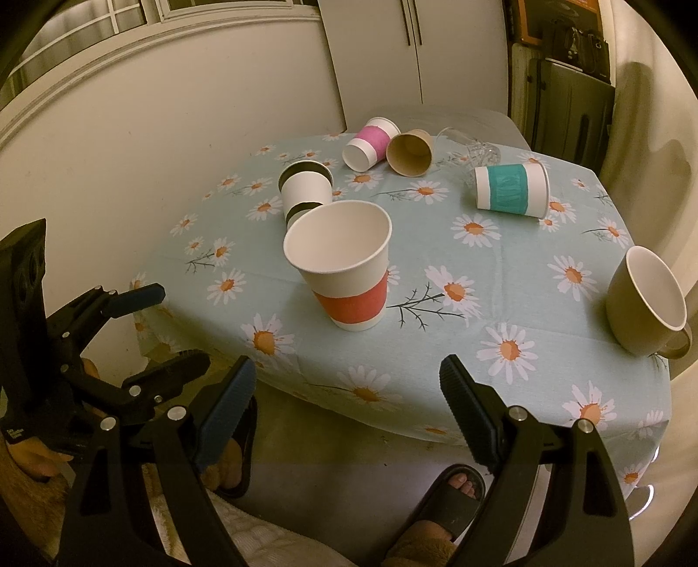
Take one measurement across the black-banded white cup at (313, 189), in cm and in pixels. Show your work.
Physical size ≈ 6.3 cm
Endpoints: (281, 196), (332, 186)
Size in pixels = √((332 - 281)² + (196 - 186)²) = 52 px
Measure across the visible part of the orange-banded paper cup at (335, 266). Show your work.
Physical size ≈ 9.3 cm
Endpoints: (331, 319), (340, 201)
Size in pixels = √((340 - 331)² + (319 - 201)²) = 118 px
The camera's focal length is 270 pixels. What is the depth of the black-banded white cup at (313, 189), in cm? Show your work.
Distance from the camera = focal length · physical size / size in pixels = 270 · 6.3 / 52 = 32.7 cm
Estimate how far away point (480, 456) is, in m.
0.068
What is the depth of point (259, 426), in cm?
59.0
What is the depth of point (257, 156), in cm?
57.1
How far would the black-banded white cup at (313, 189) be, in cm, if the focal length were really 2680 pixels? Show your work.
Distance from the camera = focal length · physical size / size in pixels = 2680 · 6.3 / 52 = 324.7 cm
